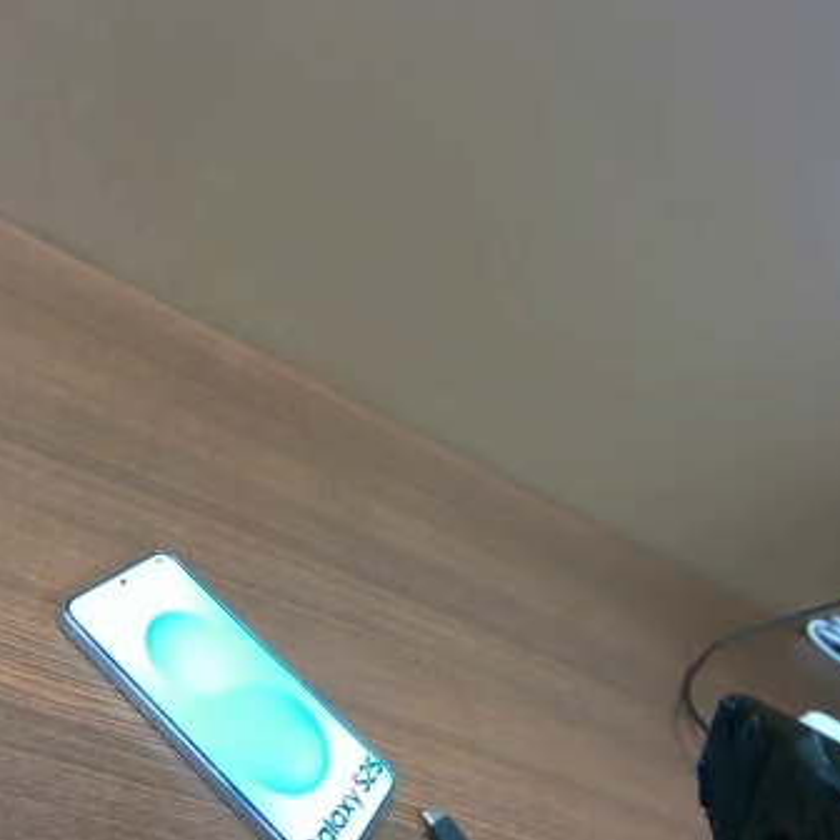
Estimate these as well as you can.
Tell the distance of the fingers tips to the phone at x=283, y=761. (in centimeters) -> ~23.5 centimeters
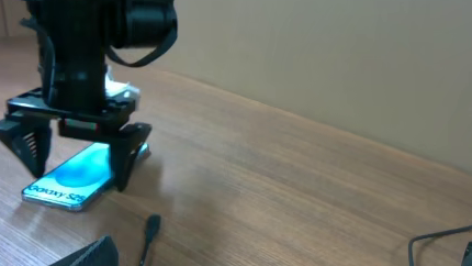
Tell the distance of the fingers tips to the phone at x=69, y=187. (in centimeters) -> ~36.9 centimeters
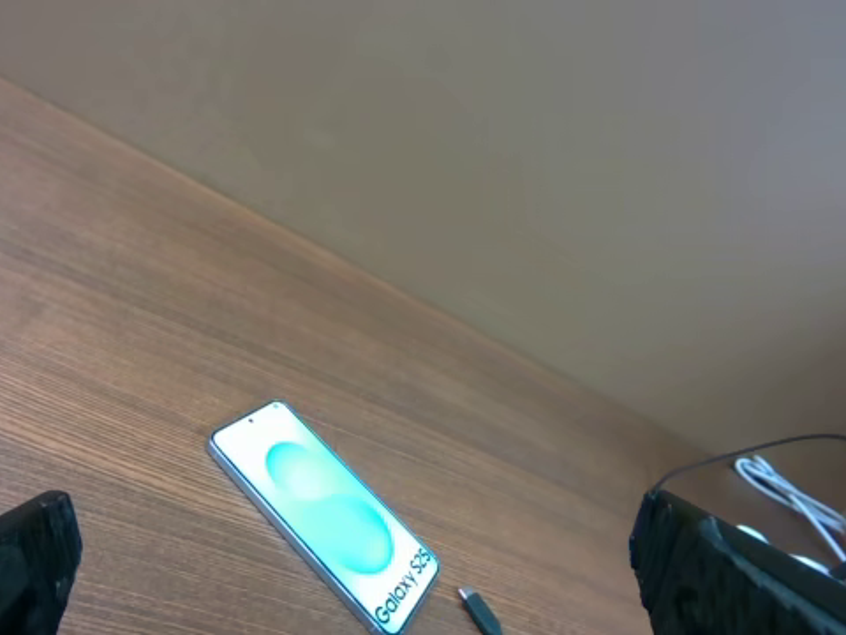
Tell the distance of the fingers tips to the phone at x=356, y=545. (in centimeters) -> ~23.5 centimeters
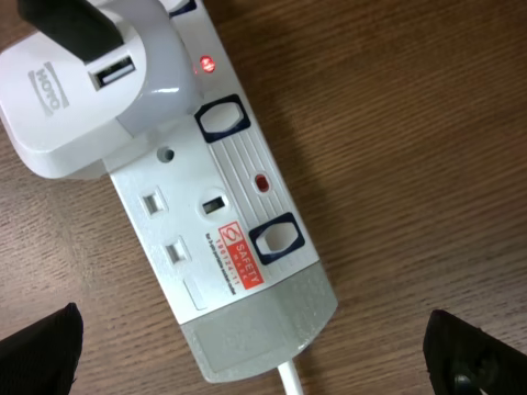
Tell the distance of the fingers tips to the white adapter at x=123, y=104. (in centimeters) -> ~7.8 centimeters
